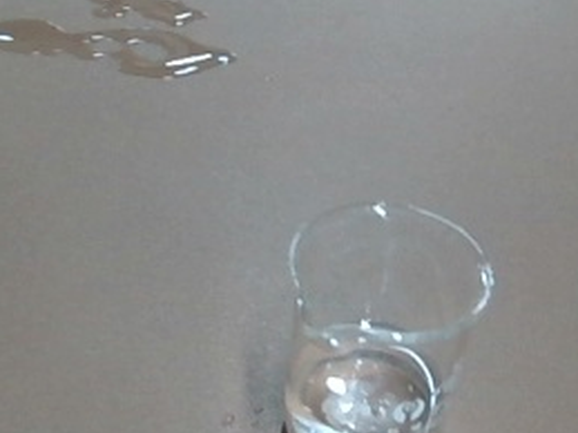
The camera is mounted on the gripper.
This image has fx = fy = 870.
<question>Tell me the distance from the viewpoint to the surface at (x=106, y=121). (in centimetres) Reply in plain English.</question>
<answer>37.4 centimeters.</answer>
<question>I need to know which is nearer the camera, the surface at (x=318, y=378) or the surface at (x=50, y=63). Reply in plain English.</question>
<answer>The closer one is the surface at (x=318, y=378).</answer>
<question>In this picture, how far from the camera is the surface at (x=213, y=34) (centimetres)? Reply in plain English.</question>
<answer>Looks like 44.5 centimeters.</answer>
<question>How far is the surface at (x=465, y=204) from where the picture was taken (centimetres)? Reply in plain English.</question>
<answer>Approximately 34.2 centimeters.</answer>
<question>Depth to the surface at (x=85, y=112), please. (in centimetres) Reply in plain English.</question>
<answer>37.8 centimeters or so.</answer>
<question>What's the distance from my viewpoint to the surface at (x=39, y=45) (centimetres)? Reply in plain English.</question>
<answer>Around 42.3 centimeters.</answer>
